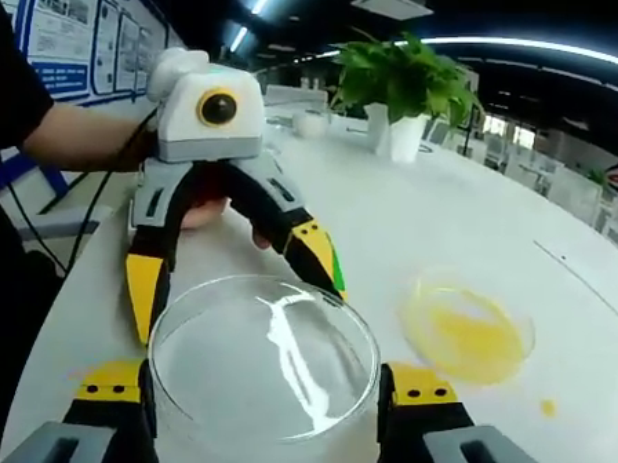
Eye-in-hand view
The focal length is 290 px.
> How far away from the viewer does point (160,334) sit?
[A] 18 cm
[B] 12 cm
[B] 12 cm
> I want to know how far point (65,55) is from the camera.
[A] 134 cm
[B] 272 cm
[A] 134 cm
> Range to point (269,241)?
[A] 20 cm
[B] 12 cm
[A] 20 cm
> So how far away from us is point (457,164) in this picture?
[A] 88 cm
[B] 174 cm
[A] 88 cm
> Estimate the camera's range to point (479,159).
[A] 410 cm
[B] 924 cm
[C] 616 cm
[A] 410 cm
